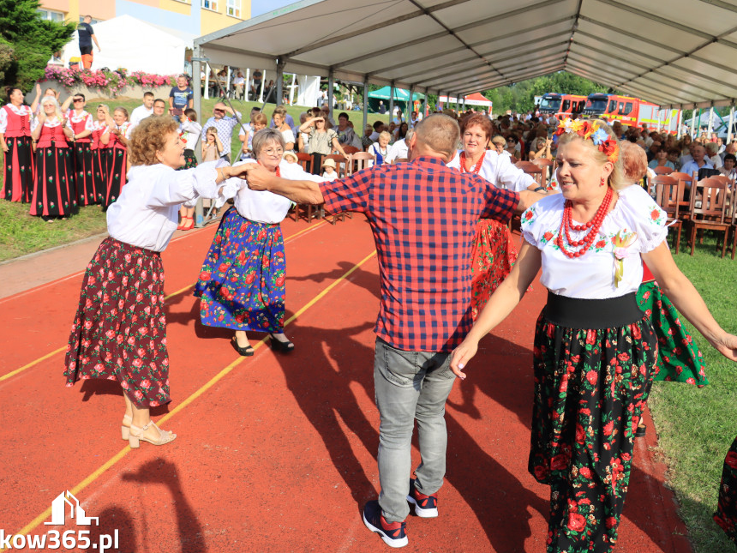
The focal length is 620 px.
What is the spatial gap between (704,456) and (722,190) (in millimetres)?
8177

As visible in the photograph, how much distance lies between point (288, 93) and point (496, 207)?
121 feet

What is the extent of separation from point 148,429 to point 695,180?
10140 mm

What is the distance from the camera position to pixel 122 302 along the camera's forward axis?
12.4 feet

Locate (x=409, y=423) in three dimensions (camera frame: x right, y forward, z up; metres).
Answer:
(0.20, 3.03, -0.71)

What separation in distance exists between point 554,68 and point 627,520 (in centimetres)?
2558

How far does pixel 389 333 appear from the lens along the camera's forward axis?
116 inches

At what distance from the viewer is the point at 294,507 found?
11.3ft

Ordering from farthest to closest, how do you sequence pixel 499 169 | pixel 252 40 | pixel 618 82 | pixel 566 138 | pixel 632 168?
1. pixel 618 82
2. pixel 252 40
3. pixel 499 169
4. pixel 632 168
5. pixel 566 138

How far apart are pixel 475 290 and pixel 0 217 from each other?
8756mm

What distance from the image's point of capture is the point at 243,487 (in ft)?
11.9

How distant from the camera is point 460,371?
2.70 meters

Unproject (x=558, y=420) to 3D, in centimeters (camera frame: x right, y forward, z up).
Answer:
(82, 272, -63)

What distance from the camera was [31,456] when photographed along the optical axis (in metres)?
3.88

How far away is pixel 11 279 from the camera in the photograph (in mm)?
7847

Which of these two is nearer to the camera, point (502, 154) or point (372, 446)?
point (372, 446)

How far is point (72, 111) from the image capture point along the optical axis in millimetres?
11434

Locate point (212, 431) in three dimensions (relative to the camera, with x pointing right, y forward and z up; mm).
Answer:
(-1062, 4253, -1053)

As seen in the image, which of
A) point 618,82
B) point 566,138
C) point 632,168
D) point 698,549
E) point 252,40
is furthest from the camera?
point 618,82

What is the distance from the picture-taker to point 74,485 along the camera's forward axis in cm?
361

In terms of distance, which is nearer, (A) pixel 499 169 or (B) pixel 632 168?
(B) pixel 632 168

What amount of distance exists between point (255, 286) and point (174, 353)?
3.26 feet

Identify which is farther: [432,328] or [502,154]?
[502,154]
